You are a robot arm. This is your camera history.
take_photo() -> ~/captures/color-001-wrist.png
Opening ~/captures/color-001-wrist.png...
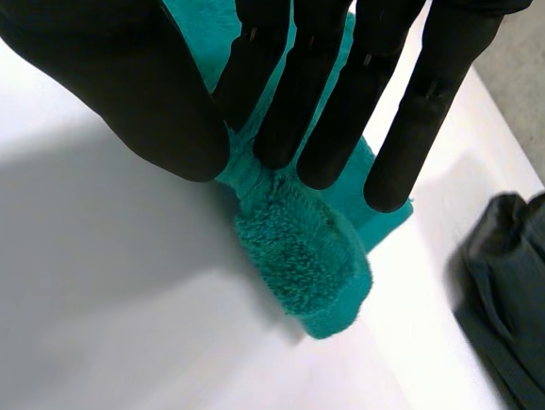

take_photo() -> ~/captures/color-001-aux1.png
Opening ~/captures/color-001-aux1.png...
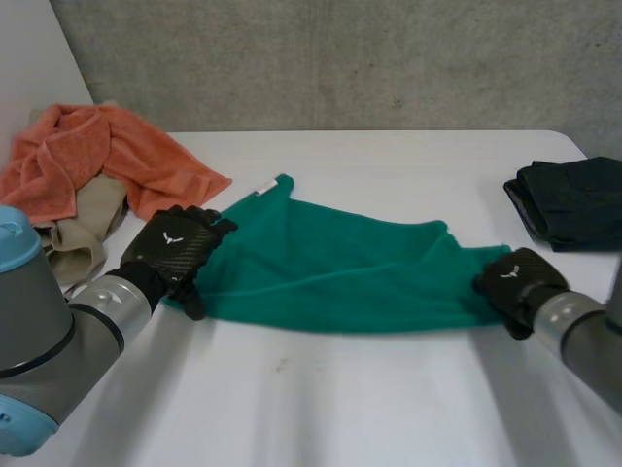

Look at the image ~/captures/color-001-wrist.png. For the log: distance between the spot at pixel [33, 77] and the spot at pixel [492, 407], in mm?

341 millimeters

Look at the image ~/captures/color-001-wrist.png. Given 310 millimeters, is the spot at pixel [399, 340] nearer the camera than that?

yes

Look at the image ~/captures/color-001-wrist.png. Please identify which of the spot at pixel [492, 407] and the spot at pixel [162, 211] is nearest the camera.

the spot at pixel [162, 211]

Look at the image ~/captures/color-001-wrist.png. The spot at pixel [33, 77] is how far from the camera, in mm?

150 millimeters

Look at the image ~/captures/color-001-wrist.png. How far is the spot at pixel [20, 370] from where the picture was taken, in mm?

113 millimeters

